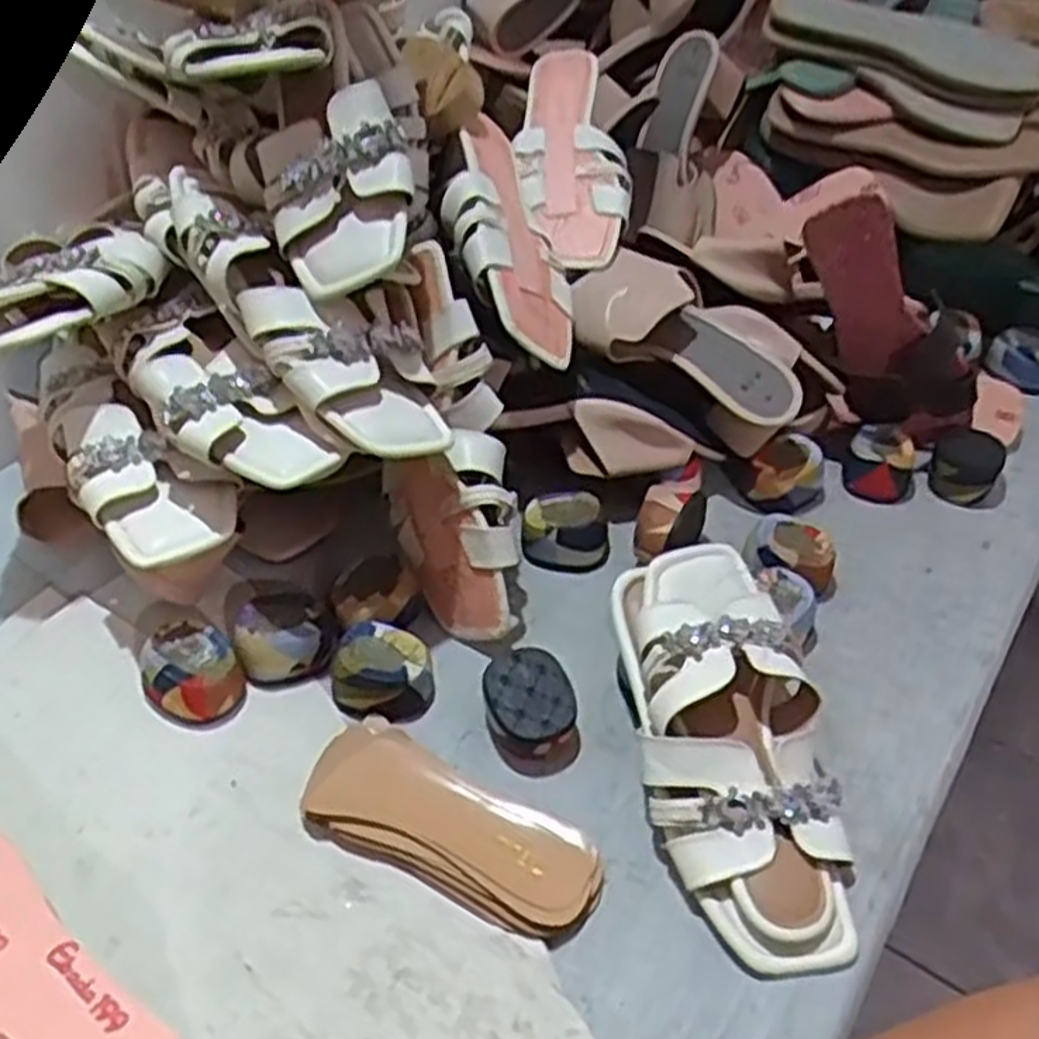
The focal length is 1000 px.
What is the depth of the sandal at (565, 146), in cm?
79.2
